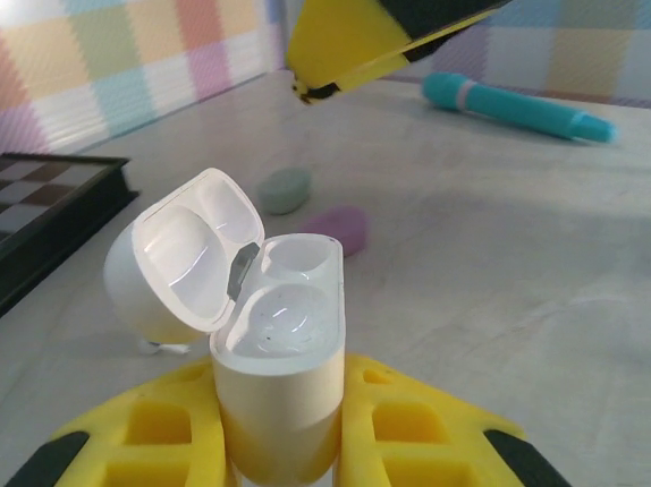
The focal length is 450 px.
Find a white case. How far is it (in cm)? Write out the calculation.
Location: (193, 271)
Endpoints: (165, 198), (338, 419)
Size in pixels = sqrt((338 - 165)^2 + (419 - 198)^2) = 281 px
True size: about 4.5 cm
Depth = focal length * true size / size in pixels = 450 * 4.5 / 281 = 7.2 cm
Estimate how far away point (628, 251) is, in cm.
32.5
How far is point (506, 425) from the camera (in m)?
0.06
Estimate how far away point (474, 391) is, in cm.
24.3
